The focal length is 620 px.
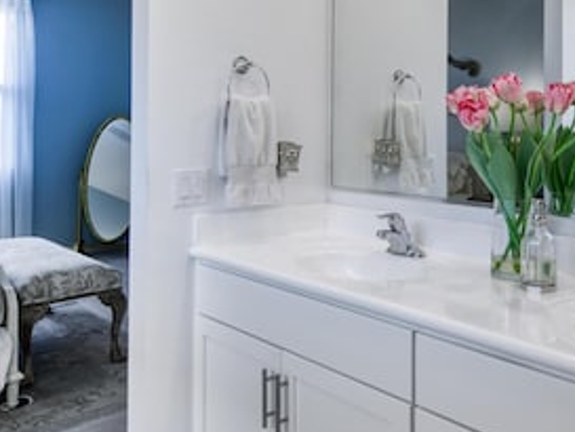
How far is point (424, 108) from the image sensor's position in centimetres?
196

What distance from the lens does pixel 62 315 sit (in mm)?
4362

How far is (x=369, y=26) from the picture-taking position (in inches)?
82.1

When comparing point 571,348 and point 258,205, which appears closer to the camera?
point 571,348

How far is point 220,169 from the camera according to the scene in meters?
1.97

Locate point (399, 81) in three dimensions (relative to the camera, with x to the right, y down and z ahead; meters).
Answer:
(0.38, -0.46, 2.03)

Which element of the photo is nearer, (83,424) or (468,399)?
(468,399)

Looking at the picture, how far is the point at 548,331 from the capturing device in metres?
1.09

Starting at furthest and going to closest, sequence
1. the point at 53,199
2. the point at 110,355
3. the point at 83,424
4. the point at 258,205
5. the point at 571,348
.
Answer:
the point at 53,199 → the point at 110,355 → the point at 83,424 → the point at 258,205 → the point at 571,348

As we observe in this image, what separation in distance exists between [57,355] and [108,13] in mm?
3553

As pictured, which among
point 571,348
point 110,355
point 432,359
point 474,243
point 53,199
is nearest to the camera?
point 571,348

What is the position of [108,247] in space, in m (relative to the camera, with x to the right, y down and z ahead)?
(-1.62, 0.26, 6.13)

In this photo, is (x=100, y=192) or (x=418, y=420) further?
(x=100, y=192)

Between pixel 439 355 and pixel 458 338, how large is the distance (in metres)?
0.07

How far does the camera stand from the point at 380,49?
207cm

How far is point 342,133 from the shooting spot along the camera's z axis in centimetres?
221

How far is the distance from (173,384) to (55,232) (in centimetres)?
432

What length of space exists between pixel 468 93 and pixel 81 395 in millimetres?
2425

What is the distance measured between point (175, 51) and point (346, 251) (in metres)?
0.79

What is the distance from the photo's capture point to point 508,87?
1435 millimetres

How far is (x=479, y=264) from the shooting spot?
1689mm

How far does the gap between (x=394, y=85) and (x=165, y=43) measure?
0.75 m

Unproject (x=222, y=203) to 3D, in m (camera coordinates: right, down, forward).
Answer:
(-0.19, -0.05, 2.01)
